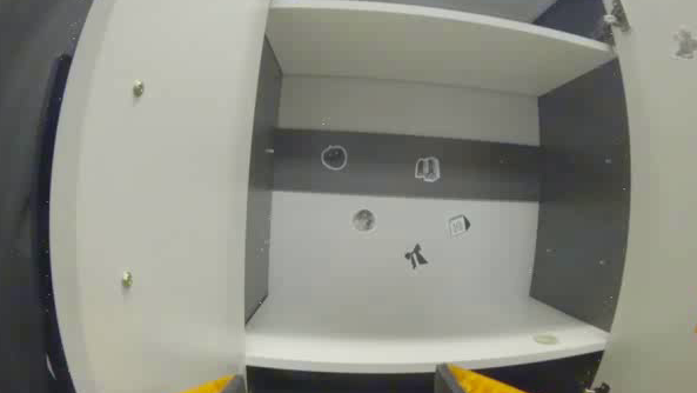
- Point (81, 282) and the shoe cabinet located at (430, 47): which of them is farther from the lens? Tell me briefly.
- Looks like the shoe cabinet located at (430, 47).
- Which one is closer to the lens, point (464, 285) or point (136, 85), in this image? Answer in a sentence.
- It looks like point (136, 85) is nearer.
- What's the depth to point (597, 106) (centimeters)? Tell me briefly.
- About 45.2 cm.
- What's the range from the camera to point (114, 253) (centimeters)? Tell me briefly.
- Maybe 14.0 cm.
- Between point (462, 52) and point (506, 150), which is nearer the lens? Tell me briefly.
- Point (462, 52), it seems.
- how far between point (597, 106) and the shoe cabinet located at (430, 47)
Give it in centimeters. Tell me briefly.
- About 26.9 cm apart.
